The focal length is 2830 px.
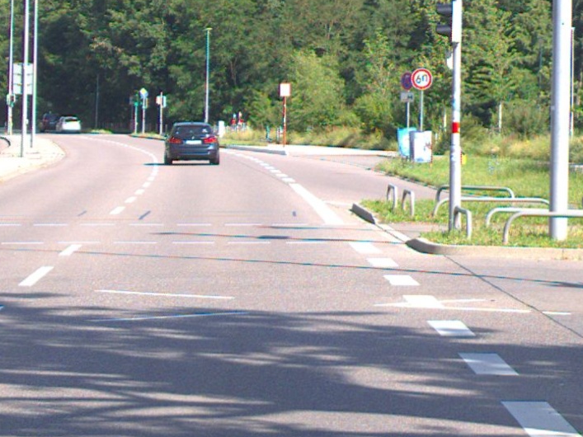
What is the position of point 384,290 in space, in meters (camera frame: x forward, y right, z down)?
(25.16, 0.83, 0.64)

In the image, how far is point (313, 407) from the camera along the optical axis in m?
15.1

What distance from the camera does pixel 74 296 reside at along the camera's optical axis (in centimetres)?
2407

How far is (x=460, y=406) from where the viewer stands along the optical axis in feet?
50.5

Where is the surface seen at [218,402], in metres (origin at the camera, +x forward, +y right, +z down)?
(15.31, -0.40, 0.99)

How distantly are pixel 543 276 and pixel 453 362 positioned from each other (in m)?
9.76

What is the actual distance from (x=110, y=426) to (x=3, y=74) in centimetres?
6110

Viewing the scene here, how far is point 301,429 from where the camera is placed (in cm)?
1394

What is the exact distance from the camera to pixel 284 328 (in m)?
20.6

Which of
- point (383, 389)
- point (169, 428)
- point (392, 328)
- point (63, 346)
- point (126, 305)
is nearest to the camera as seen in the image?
point (169, 428)

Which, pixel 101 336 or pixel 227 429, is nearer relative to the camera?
pixel 227 429

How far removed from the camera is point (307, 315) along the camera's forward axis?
22046mm

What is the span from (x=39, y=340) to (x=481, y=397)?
14.9ft

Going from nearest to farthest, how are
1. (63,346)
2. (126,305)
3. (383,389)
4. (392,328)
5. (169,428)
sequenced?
(169,428) → (383,389) → (63,346) → (392,328) → (126,305)

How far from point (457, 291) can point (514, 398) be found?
9386 millimetres

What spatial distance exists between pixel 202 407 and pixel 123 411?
1.44ft

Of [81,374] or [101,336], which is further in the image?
[101,336]

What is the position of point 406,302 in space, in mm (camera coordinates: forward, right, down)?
(23530, 954, 689)

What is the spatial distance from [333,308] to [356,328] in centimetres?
192

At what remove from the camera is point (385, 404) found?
15287mm

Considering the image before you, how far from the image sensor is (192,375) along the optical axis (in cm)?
1681

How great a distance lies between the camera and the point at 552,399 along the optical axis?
15650mm

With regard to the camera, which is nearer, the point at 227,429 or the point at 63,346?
the point at 227,429
